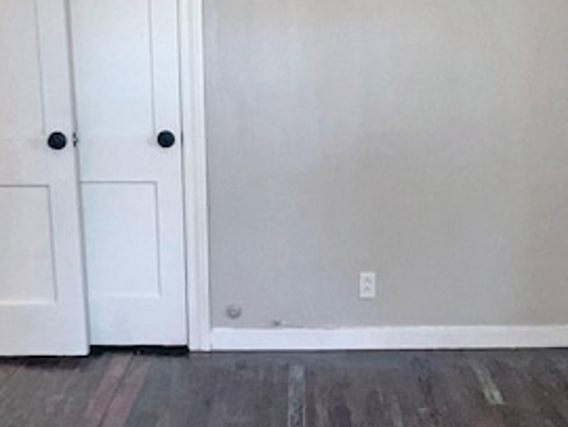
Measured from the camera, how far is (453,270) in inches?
134

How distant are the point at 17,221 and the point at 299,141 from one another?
49.3 inches

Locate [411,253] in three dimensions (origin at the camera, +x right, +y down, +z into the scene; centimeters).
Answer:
(58, 18, 339)

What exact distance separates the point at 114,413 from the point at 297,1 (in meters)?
1.81

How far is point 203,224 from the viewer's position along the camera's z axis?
338 centimetres

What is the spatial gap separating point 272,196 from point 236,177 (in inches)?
7.0

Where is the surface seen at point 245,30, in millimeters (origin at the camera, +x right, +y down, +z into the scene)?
(-160, -777, 3203)

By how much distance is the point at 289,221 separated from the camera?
3.37 metres

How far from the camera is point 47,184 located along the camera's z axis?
3265mm

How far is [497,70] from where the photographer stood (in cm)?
319

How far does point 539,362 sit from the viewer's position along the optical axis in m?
3.30

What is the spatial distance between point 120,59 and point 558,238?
2078 millimetres

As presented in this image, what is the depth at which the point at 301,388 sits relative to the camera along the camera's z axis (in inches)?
123

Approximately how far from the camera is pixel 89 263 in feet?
11.4

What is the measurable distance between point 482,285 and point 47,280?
6.34ft

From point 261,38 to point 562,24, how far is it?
1.28m

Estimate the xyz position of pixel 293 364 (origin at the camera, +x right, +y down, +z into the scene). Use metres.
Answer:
(0.05, 0.66, 3.35)

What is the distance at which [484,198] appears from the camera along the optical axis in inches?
131
